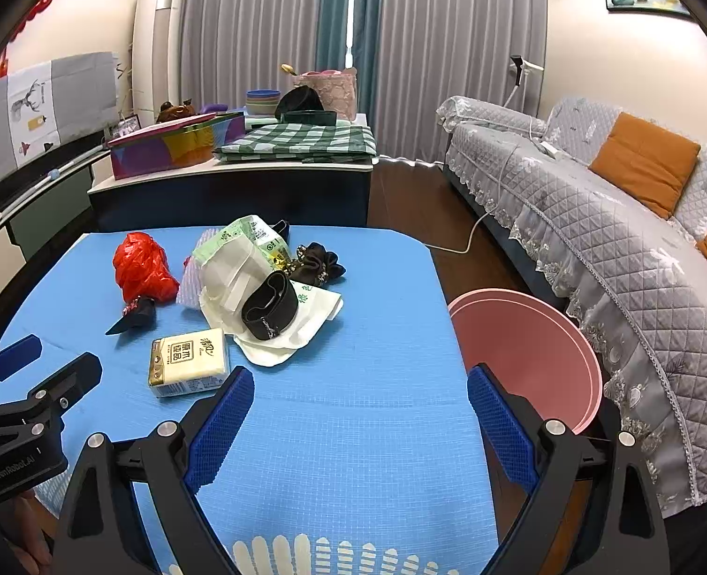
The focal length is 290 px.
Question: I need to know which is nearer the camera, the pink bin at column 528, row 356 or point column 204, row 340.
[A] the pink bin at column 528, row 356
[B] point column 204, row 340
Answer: [B] point column 204, row 340

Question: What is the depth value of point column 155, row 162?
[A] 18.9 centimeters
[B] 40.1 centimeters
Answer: [B] 40.1 centimeters

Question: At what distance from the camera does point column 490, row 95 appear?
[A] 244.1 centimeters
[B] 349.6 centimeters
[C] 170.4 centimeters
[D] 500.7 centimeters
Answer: [C] 170.4 centimeters

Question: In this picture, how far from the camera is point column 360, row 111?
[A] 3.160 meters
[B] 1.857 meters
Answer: [B] 1.857 meters

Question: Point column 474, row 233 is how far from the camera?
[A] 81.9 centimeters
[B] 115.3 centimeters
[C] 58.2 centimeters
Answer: [B] 115.3 centimeters

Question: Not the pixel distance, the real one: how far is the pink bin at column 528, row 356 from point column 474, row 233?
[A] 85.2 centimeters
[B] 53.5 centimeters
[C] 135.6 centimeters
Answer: [A] 85.2 centimeters

